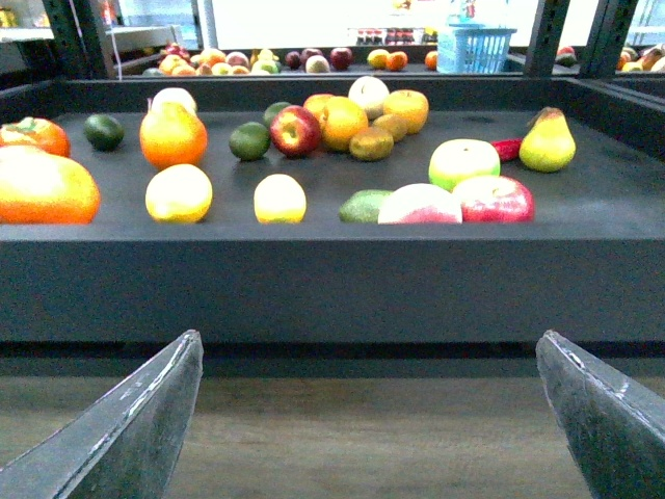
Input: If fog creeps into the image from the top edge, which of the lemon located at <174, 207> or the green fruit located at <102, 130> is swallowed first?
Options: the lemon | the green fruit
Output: the green fruit
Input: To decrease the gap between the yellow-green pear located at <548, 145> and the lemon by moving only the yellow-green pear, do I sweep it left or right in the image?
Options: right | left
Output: left
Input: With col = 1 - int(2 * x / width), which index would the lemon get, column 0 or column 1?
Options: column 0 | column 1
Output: column 1
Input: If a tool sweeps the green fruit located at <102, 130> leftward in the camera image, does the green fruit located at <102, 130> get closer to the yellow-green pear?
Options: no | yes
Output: no
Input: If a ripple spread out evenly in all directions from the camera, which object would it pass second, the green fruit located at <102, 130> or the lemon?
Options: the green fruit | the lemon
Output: the green fruit
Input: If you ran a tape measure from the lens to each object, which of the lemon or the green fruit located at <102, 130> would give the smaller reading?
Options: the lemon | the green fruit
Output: the lemon
